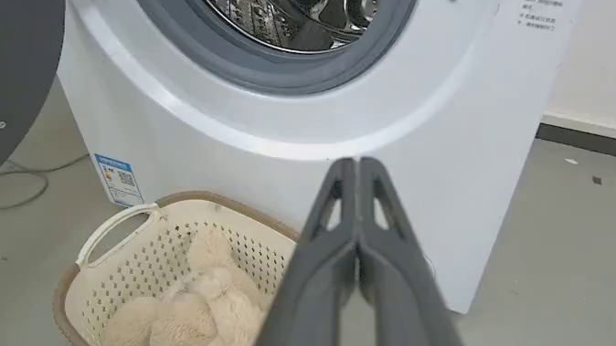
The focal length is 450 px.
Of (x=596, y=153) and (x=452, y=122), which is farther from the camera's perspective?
(x=596, y=153)

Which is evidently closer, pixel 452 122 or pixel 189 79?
pixel 452 122

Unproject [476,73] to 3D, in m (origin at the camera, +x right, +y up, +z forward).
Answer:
(0.154, 0.091, 0.392)

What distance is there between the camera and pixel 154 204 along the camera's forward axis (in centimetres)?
62.1

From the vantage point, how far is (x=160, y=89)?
595 millimetres

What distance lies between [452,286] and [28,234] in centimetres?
70.9

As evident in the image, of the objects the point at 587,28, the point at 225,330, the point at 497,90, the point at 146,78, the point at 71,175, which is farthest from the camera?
the point at 71,175

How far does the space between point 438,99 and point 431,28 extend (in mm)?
71

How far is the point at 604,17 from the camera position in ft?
2.46

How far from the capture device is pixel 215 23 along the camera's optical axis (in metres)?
0.57

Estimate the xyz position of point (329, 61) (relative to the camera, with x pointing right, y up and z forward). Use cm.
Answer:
(2.2, 11.9, 46.9)

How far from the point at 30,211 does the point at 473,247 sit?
0.77 meters

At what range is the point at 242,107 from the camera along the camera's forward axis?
0.56 m

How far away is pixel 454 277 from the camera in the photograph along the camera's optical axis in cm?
57.8

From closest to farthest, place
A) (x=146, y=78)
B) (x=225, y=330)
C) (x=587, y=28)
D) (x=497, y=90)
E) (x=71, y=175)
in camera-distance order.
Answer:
(x=497, y=90) → (x=225, y=330) → (x=146, y=78) → (x=587, y=28) → (x=71, y=175)

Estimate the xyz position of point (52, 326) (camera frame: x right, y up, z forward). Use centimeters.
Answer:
(-36.3, -21.8, 67.1)

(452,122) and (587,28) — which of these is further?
(587,28)

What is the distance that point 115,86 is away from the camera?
23.78 inches

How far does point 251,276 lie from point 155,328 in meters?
0.15

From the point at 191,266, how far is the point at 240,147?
18.3 centimetres

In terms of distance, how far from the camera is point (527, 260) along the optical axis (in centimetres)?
72.7

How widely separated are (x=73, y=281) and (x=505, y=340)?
0.57 metres

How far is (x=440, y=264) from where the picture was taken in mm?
572
